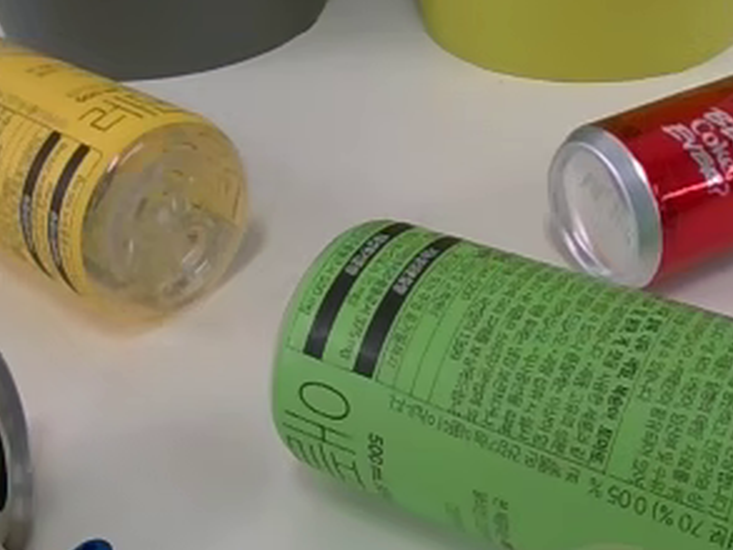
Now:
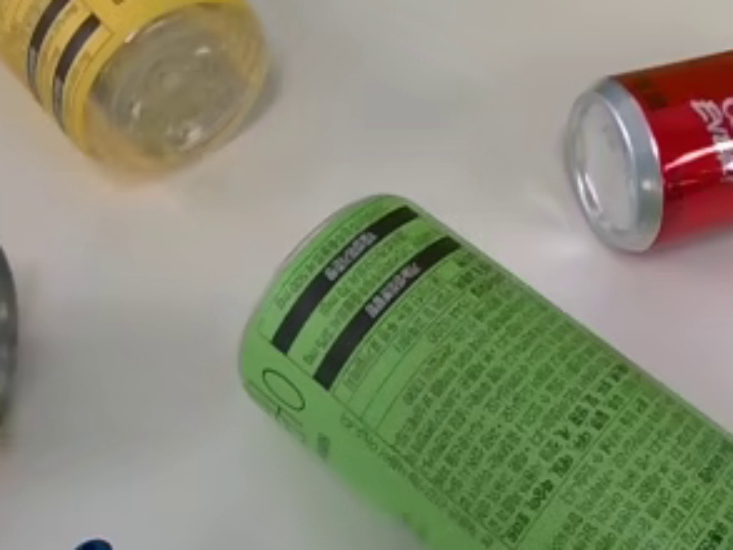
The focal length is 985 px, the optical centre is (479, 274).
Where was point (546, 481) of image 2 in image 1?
[618, 387]
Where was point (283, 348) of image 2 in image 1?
[318, 352]
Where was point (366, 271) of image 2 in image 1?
[386, 260]
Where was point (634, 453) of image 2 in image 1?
[698, 342]
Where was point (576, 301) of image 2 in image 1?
hidden
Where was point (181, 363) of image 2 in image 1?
[207, 470]
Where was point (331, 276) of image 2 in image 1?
[352, 272]
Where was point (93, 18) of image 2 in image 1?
[83, 147]
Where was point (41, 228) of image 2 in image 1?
[44, 385]
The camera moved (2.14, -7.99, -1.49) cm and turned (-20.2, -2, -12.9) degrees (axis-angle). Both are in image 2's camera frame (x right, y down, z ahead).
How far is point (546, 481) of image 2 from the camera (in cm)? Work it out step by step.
Same point in image 1: (618, 387)
Lens distortion: small
With the camera's turn undone = (618, 387) rotated by (20.2, 2, 12.9) degrees = (666, 71)
Shift in y = 71 - 481 = -410 px
Pixels from centre = 71 - 274 = -203 px
Depth = (focal length * move down - pixels from centre * move ahead) / shift = (985 * (-7.99) - (-203) * (-1.49)) / (-410) = (-7870.15 - 302.47) / (-410) = -8172.62 / (-410) = 19.9 cm
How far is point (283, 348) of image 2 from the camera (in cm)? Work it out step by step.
Same point in image 1: (318, 352)
Lens distortion: small
With the camera's turn undone = (318, 352) rotated by (20.2, 2, 12.9) degrees = (374, -35)
Shift in y = -35 - 348 = -383 px
Pixels from centre = -35 - 274 = -309 px
Depth = (focal length * move down - pixels from centre * move ahead) / shift = (985 * (-7.99) - (-309) * (-1.49)) / (-383) = (-7870.15 - 460.41) / (-383) = -8330.56 / (-383) = 21.8 cm
